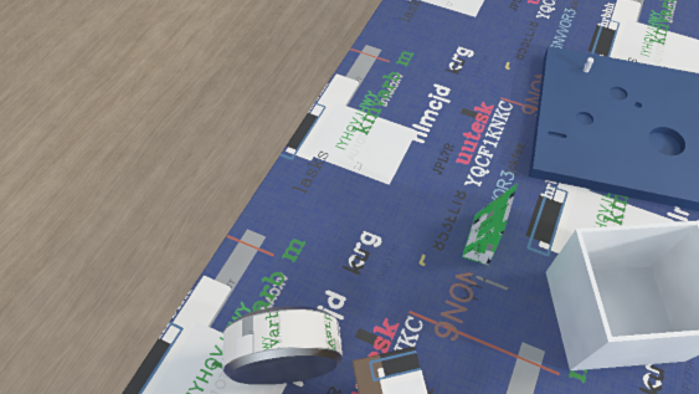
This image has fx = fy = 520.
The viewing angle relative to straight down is 32°.
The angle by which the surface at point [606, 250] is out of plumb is 0°.
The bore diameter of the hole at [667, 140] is 37 mm.
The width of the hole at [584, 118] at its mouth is 18 mm.
